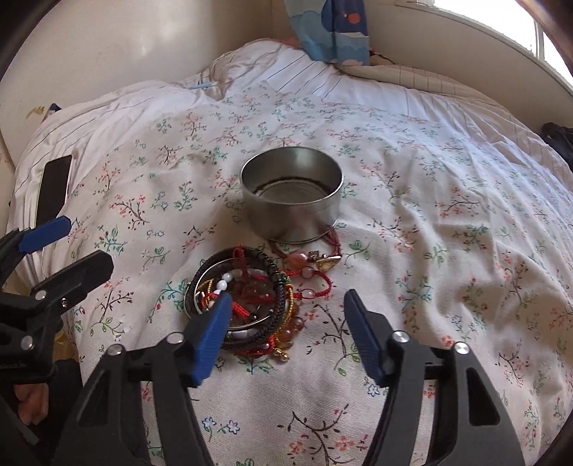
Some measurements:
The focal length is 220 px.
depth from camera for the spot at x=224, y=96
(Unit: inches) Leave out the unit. 19.2
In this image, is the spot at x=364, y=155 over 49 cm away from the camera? No
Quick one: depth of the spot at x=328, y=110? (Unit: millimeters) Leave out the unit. 447
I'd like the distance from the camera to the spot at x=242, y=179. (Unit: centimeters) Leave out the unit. 19.7
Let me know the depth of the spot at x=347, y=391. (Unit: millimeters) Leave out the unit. 109
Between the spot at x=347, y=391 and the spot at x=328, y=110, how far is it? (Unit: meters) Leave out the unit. 0.526
